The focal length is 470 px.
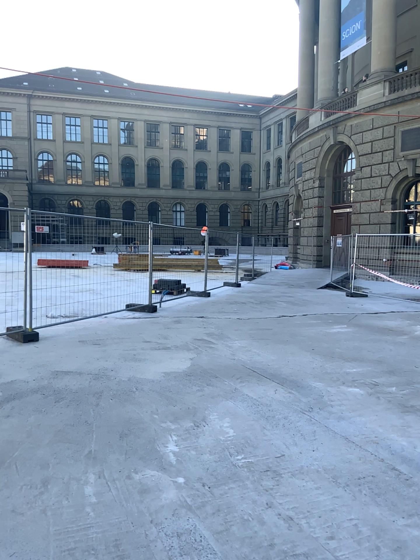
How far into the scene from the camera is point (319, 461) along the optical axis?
3352 millimetres

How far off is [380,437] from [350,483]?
34.0 inches

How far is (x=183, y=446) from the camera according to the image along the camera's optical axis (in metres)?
3.54

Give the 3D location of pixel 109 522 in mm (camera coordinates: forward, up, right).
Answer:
(2574, -1377, -552)

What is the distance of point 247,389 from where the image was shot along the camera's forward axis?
192 inches

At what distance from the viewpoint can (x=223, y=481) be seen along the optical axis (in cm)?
305

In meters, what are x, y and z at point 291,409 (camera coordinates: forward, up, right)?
(4.37, -1.27, 0.77)

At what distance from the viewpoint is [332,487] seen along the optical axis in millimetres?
3002

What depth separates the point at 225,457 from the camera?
3.38 m

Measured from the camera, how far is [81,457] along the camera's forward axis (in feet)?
10.9

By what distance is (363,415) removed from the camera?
425 cm

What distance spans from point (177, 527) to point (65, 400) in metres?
2.17

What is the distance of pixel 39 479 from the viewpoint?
3000mm

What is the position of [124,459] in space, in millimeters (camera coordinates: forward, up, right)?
(3301, -1316, -599)
